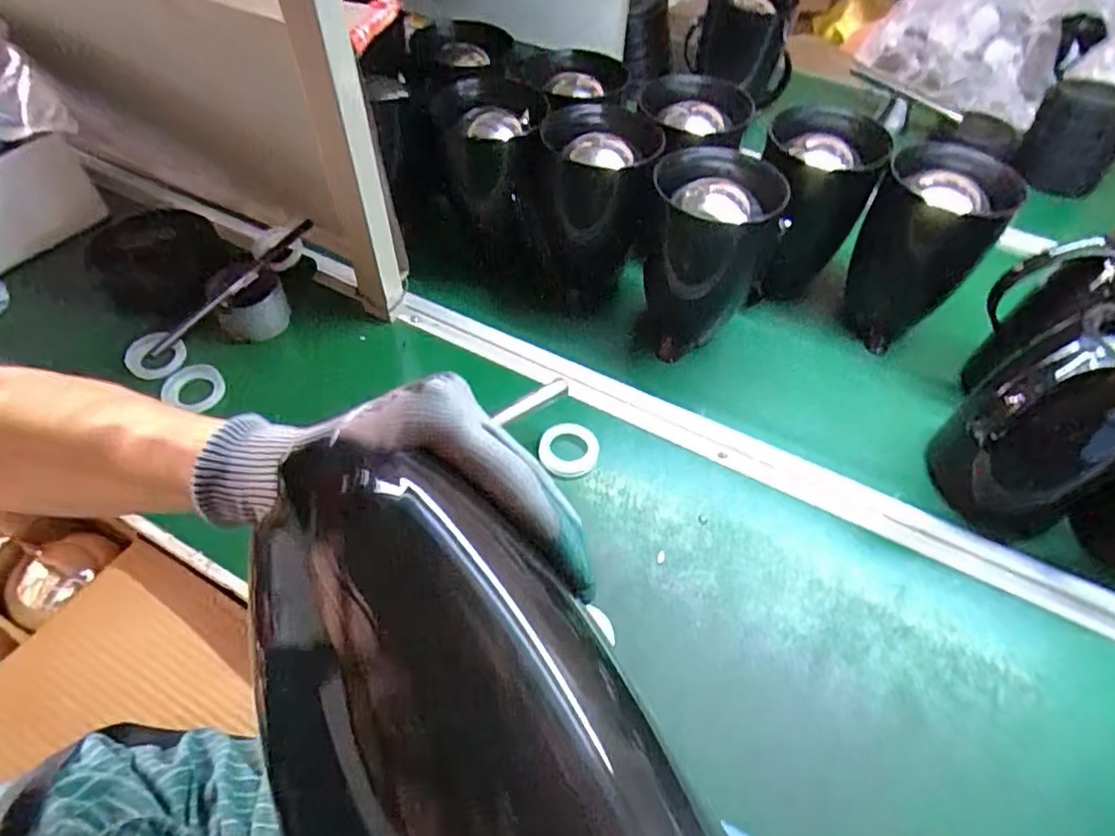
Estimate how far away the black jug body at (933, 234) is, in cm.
70.1
